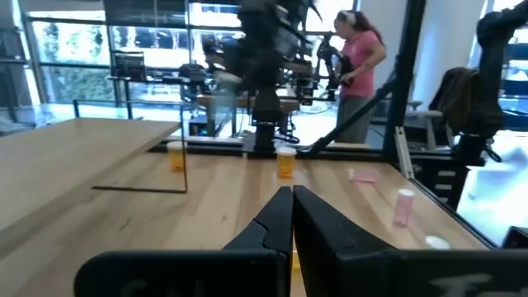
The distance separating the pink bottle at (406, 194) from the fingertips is 40.9 cm.
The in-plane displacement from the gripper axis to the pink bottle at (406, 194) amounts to 22.3 cm right and 16.5 cm down.
